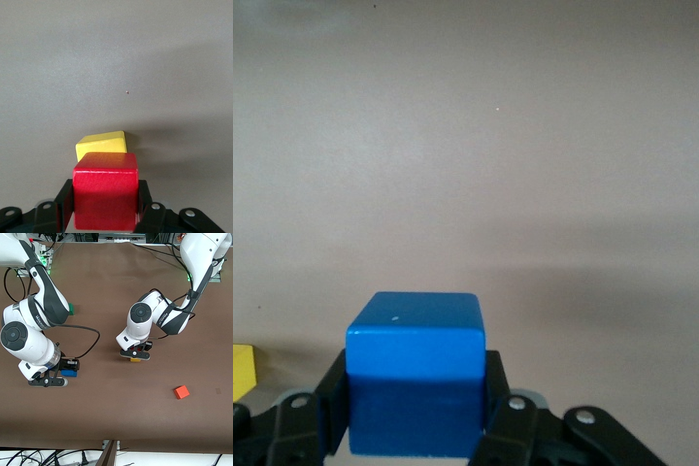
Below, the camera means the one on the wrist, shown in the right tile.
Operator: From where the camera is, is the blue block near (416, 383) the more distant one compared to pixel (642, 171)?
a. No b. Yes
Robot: a.
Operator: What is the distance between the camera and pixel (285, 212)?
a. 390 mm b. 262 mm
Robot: a.
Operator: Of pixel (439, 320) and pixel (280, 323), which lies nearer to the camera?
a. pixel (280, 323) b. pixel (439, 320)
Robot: b.
